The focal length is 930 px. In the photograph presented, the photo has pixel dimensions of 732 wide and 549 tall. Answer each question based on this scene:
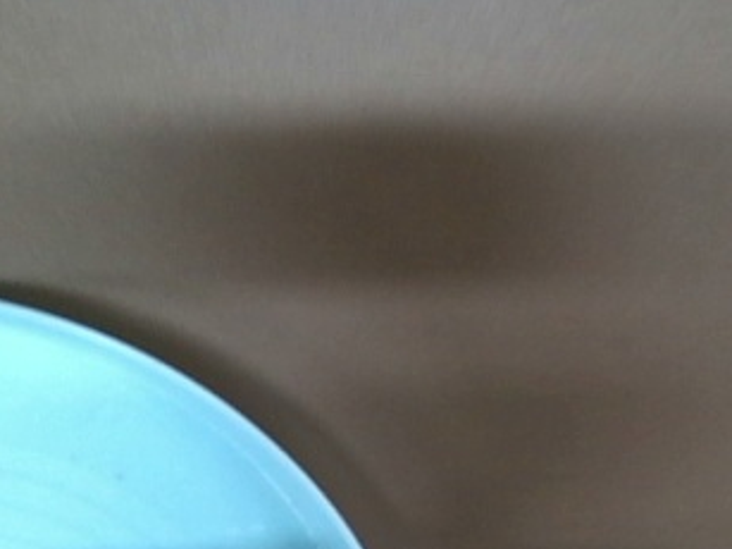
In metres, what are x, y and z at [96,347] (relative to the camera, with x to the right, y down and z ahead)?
(-0.050, 0.014, 0.174)

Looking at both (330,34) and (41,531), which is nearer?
(330,34)

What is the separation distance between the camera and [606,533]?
185 millimetres

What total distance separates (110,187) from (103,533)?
0.070m

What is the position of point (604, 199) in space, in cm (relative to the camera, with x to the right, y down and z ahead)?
(4.4, -1.4, 17.1)

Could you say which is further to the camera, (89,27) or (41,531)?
(41,531)

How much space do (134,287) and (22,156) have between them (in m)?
0.030

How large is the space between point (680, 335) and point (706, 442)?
24 millimetres

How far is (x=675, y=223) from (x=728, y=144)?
0.055ft

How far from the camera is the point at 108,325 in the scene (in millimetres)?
180

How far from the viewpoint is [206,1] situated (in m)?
0.166

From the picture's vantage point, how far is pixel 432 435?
182 mm

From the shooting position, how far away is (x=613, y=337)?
0.176 m

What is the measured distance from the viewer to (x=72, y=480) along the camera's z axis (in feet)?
0.608

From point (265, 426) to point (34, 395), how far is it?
44 millimetres

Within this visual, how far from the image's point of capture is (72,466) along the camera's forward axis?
184 mm

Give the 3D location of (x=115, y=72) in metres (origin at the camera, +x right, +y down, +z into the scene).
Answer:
(-0.043, -0.035, 0.169)

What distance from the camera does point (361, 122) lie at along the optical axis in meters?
0.170

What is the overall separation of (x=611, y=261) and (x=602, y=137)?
0.023 meters

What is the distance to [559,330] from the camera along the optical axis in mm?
176
